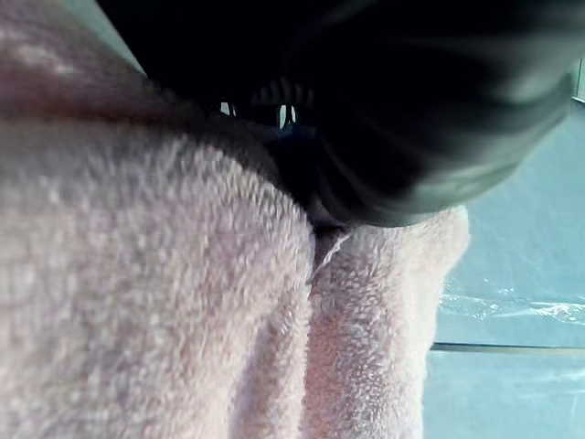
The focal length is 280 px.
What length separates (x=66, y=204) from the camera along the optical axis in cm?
6.4

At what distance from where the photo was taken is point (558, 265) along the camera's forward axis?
0.780 feet

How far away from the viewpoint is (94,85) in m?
0.071

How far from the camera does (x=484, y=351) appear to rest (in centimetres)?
22.2

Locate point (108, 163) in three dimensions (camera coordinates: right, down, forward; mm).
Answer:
(-49, -17, 70)

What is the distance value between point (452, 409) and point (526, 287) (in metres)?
0.115

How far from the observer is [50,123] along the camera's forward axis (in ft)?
0.214

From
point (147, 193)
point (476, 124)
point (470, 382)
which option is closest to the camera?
point (476, 124)

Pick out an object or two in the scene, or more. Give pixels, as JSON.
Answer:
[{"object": "cloth", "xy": [183, 302]}]

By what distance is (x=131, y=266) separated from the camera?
7.3 centimetres

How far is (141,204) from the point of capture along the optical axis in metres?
0.074

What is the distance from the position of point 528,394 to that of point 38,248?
34.0 cm

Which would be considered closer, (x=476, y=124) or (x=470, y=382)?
(x=476, y=124)

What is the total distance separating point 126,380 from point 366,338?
6.8cm

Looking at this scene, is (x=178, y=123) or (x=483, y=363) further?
(x=483, y=363)

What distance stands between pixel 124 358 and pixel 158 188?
0.045m

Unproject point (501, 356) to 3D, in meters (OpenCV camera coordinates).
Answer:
(0.164, 0.104, 0.227)

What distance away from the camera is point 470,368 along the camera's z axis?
21.9 cm
